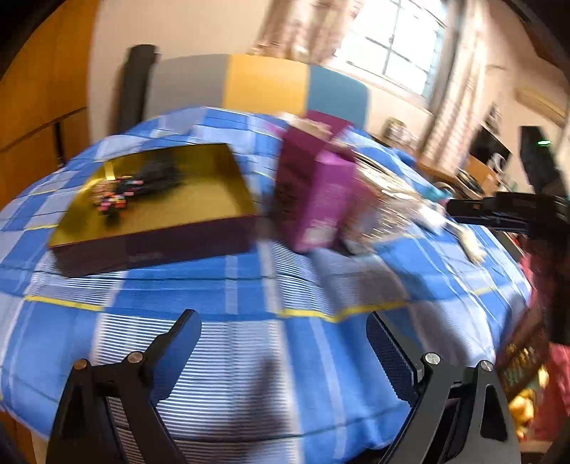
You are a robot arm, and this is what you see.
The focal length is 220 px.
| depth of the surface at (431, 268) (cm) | 31 |
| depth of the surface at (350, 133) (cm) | 76 |
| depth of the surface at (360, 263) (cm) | 27 |
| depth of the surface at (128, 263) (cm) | 20 |
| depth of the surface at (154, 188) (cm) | 32 |
